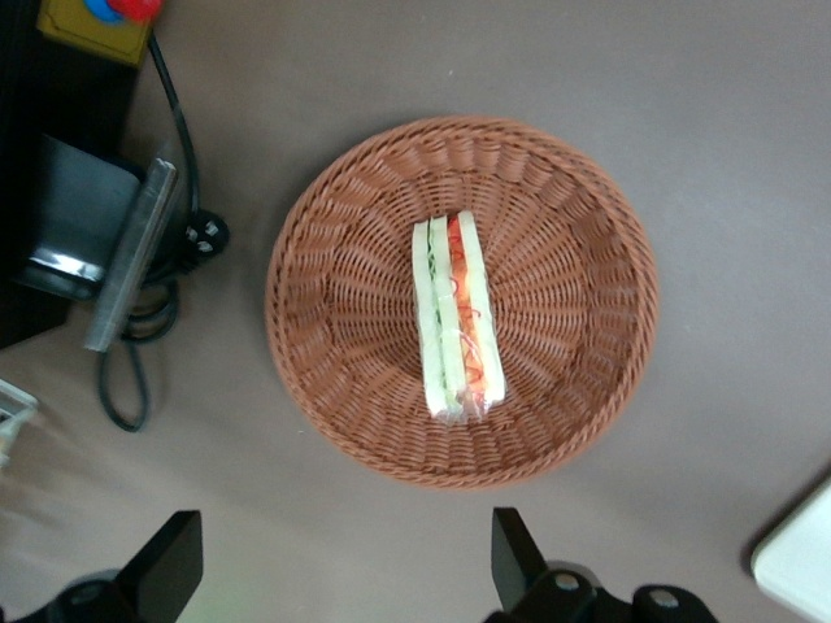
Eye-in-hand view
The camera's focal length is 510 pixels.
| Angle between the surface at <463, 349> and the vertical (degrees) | 47 degrees |
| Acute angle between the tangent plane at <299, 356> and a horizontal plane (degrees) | 61 degrees |
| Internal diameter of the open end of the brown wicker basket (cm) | 27.1 cm |
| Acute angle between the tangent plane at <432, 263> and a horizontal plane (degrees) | 48 degrees |
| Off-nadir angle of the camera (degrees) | 16 degrees |
